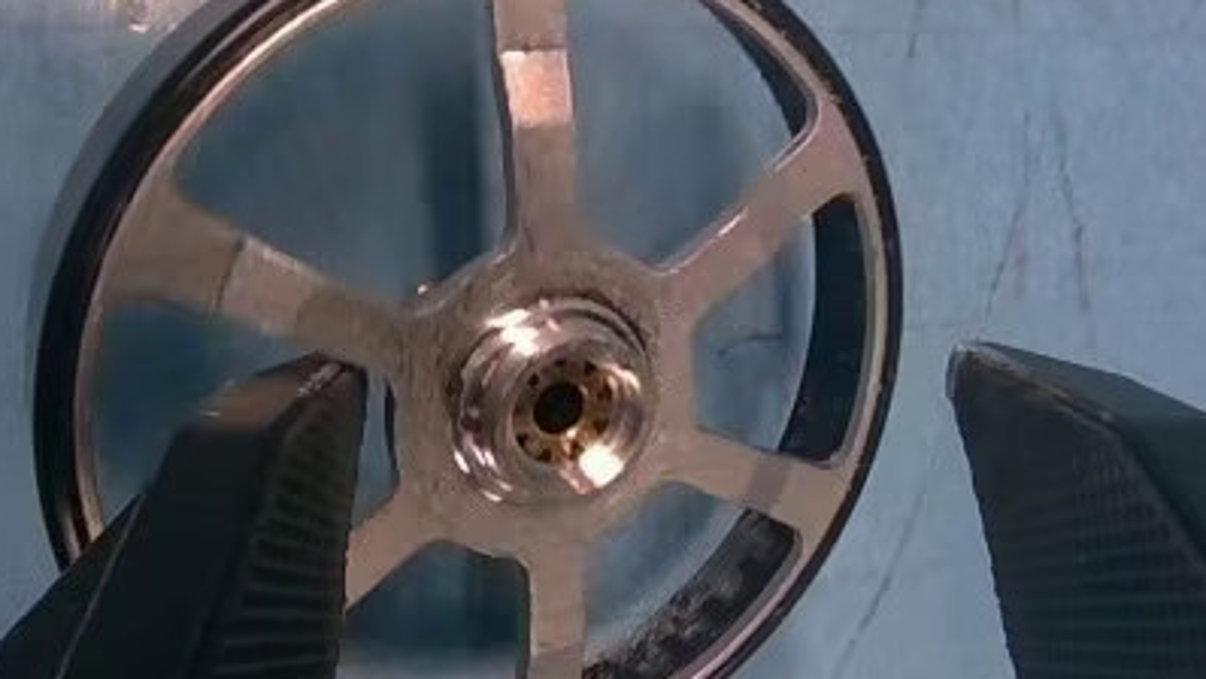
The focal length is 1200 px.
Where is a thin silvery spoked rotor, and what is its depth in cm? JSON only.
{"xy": [543, 374], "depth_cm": 11.1}
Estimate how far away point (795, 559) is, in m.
0.140
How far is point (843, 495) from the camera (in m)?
0.141
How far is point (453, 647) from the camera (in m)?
0.135
